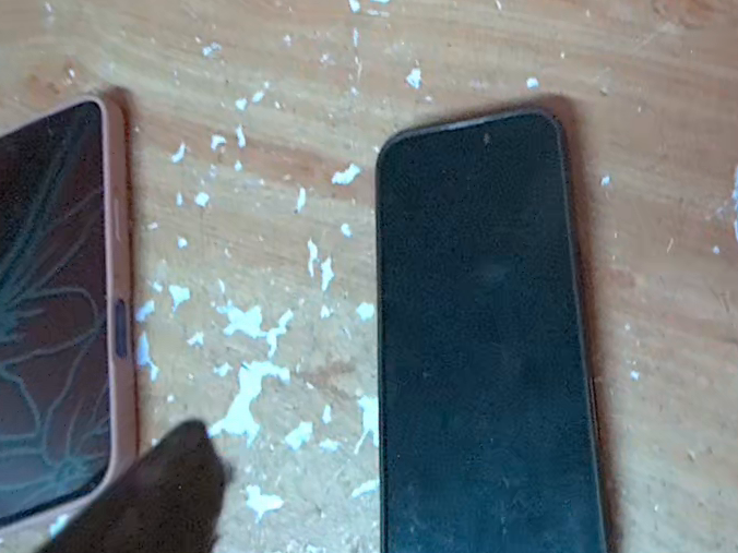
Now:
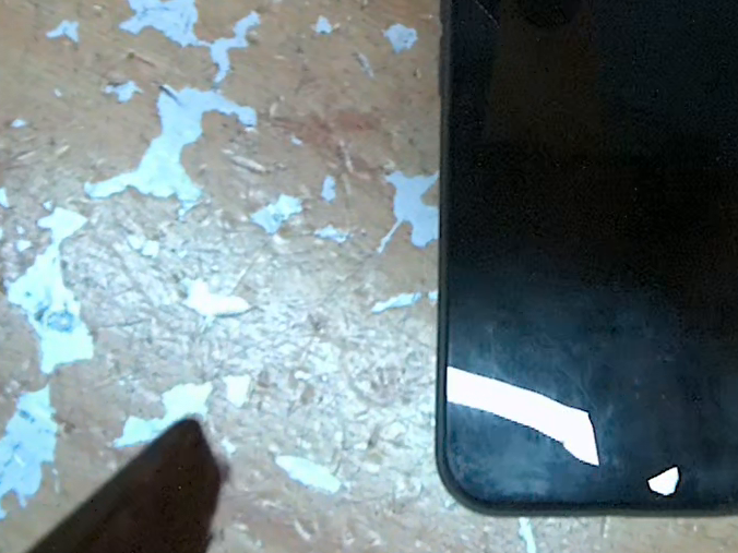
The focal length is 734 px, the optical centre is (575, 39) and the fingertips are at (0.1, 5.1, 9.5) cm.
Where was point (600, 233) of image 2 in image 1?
[473, 416]
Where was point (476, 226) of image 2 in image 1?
[400, 421]
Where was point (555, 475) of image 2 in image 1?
out of view
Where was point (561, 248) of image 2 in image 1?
[450, 429]
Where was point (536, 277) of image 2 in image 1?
[435, 452]
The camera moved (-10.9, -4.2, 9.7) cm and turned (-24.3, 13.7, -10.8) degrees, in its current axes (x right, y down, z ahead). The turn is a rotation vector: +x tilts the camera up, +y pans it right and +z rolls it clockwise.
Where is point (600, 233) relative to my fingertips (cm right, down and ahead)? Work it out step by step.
Match in image 1: (473, 416)
Lens distortion: small
Without the rotation = (473, 416) rotated by (24.3, -13.7, 10.8) degrees = (266, 49)
Disparity in x = 266 - 600 = -334 px
Pixels from centre = 266 - 575 = -309 px
Depth = (focal length · move right - pixels from centre · move ahead) / disparity = (734 · (-10.9) - (-309) · 9.7) / (-334) = (-8000.6 - (-2997.3)) / (-334) = -5003.3 / (-334) = 15.0 cm
Right of the camera ≈ 0.5 cm
Down from the camera ≈ 3.7 cm
Offset = (right, down, depth) - fingertips = (0.5, 3.7, 15.0) - (0.1, 5.1, 9.5) = (0.4, -1.4, 5.5) cm
Between the fingers? no
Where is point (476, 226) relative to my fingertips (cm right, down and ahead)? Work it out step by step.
Match in image 1: (400, 421)
Lens distortion: small
Without the rotation = (400, 421) rotated by (24.3, -13.7, 10.8) degrees = (189, 44)
Disparity in x = 189 - 476 = -287 px
Pixels from centre = 189 - 575 = -386 px
Depth = (focal length · move right - pixels from centre · move ahead) / disparity = (734 · (-10.9) - (-386) · 9.7) / (-287) = (-8000.6 - (-3744.2)) / (-287) = -4256.4 / (-287) = 14.8 cm
Right of the camera ≈ -2.0 cm
Down from the camera ≈ 3.5 cm
Offset = (right, down, depth) - fingertips = (-2.0, 3.5, 14.8) - (0.1, 5.1, 9.5) = (-2.1, -1.6, 5.3) cm
Between the fingers? no
